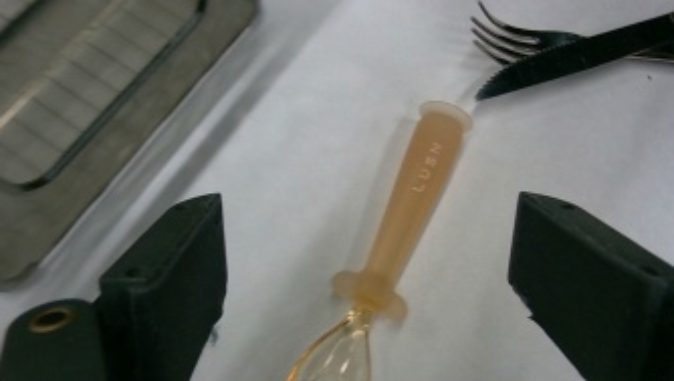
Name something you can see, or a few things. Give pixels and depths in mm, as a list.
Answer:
- orange spoon (392,259): 153 mm

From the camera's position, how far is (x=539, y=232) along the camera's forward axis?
8.9 centimetres

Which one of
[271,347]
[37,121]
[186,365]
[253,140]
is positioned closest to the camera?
[186,365]

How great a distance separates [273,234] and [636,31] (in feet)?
0.588

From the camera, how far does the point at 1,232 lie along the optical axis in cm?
12.3

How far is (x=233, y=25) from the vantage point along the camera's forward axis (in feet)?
0.563

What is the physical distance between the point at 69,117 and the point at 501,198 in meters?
0.149

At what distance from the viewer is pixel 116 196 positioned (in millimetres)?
159

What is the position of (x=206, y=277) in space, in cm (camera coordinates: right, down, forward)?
(-2.5, 1.7, 8.5)

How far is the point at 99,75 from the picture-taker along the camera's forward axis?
0.122 meters

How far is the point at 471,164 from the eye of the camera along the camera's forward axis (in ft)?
0.571

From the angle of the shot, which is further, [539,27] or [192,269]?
[539,27]

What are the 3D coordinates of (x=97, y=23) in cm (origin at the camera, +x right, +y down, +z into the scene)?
(-6.1, -4.3, 11.0)

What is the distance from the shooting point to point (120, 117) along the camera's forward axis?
14.1 centimetres

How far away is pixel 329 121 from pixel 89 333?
0.129 m

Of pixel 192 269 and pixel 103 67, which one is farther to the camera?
pixel 103 67

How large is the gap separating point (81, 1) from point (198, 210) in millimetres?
60

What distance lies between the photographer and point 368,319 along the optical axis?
0.150m
